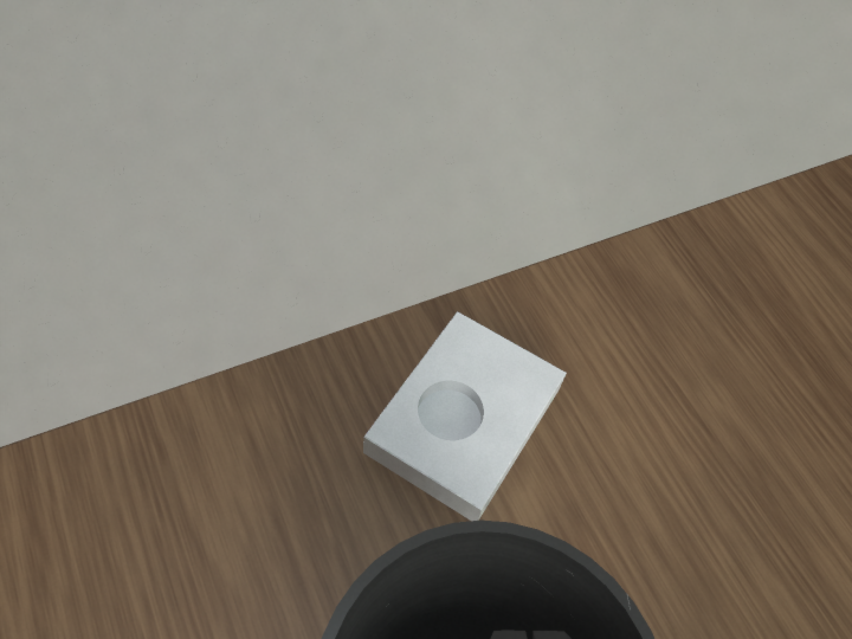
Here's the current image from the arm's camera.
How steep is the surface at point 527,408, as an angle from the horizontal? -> 0°
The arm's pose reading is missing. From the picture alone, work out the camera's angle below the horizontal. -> 57°
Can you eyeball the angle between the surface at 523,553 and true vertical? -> 7°
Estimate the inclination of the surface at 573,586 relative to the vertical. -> 7°
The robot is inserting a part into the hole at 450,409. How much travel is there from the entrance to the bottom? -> 8 mm
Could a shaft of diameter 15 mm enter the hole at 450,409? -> yes
